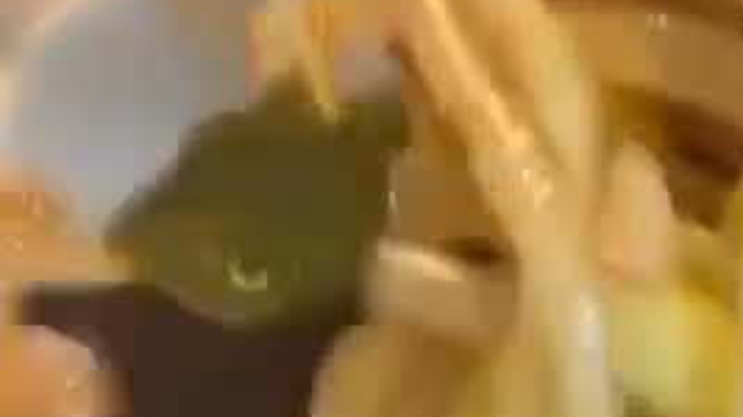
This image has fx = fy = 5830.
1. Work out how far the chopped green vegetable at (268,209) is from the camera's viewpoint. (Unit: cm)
50 cm.
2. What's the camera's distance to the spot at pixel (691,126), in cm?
46 cm.
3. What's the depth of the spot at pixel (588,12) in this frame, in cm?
46 cm.
